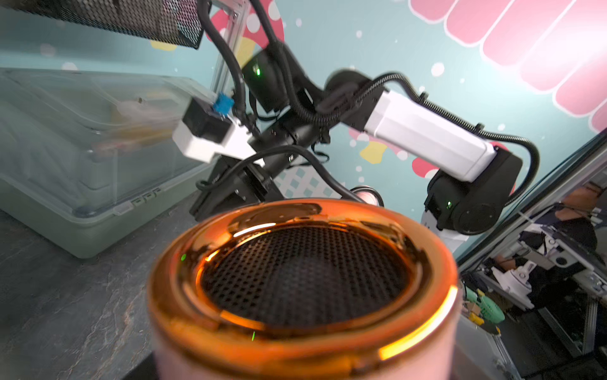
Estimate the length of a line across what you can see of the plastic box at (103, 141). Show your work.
Physical size ≈ 29.9 cm
Endpoints: (99, 251), (107, 73)
Apparent size = sqrt((107 - 99)^2 + (251 - 73)^2) = 178 px
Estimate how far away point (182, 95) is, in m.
0.491
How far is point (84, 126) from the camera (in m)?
0.276
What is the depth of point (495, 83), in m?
0.542
